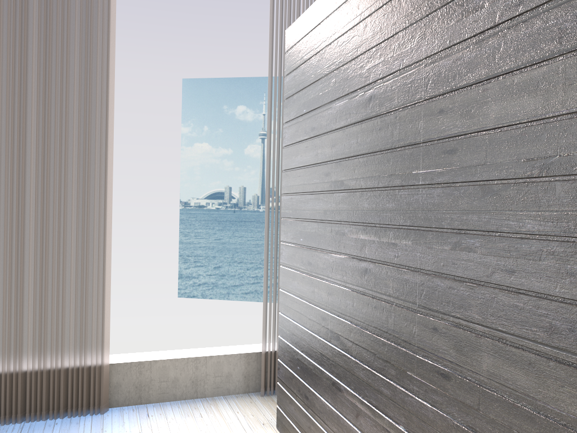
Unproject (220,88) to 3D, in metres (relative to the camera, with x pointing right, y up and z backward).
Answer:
(-4.49, 8.43, -33.02)

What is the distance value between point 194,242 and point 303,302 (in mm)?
31777

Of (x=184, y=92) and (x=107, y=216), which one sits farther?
(x=184, y=92)

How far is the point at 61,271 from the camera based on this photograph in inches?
109

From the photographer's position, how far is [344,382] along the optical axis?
195cm

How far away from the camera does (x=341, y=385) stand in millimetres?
1977

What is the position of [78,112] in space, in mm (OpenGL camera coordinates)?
(-1158, 574, -2757)

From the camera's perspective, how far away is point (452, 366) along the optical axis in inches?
53.2

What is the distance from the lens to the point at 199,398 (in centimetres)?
309

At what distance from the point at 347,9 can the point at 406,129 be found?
2.27 ft

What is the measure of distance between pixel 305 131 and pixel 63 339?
174 cm

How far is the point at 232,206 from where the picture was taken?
32947mm

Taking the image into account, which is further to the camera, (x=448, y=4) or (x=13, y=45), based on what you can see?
(x=13, y=45)

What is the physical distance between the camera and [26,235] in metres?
2.70

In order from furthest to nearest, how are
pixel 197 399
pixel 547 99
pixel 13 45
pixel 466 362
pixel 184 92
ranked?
pixel 184 92 > pixel 197 399 > pixel 13 45 > pixel 466 362 > pixel 547 99

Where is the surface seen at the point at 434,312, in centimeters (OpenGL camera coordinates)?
(42, -27, -143)

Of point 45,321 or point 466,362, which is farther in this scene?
point 45,321

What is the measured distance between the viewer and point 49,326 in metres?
2.74

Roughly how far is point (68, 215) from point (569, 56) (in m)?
2.52

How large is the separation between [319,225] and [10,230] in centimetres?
167

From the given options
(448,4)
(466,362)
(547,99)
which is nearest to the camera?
(547,99)

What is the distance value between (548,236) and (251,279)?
32.1 metres

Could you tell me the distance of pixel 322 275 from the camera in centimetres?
217
